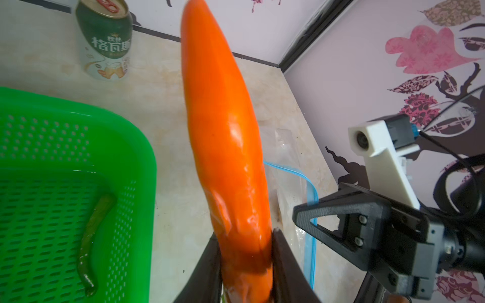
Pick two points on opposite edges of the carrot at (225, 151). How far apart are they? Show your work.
Real size ≈ 2.6 cm
Edges: (194, 157), (261, 146)
Apparent size = √((261 − 194)² + (157 − 146)²) = 68 px
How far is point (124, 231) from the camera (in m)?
0.18
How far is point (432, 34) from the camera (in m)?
0.43
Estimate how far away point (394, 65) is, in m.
0.49
